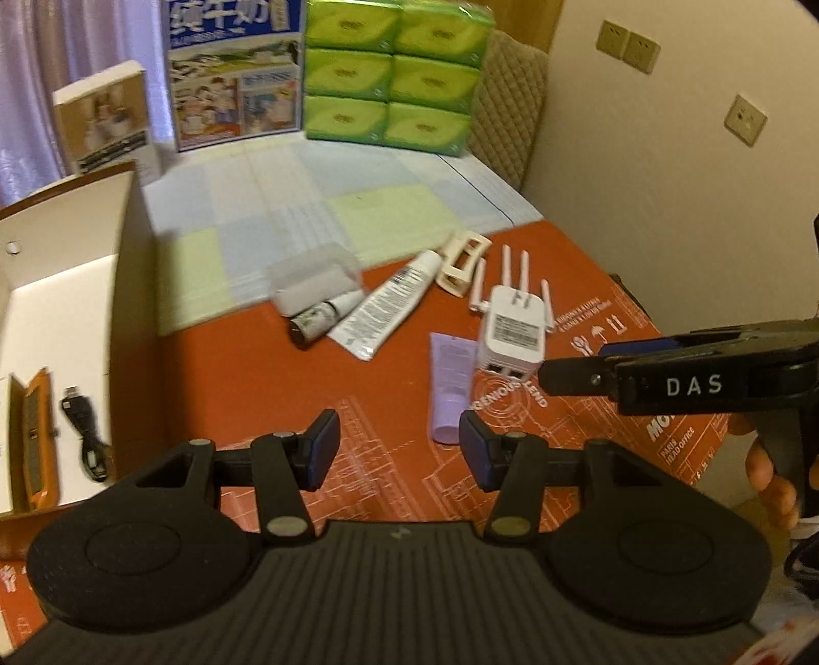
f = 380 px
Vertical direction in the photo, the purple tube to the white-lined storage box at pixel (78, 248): up.
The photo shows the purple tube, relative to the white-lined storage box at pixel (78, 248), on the right.
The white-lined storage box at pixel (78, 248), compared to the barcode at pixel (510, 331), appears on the left side in the image.
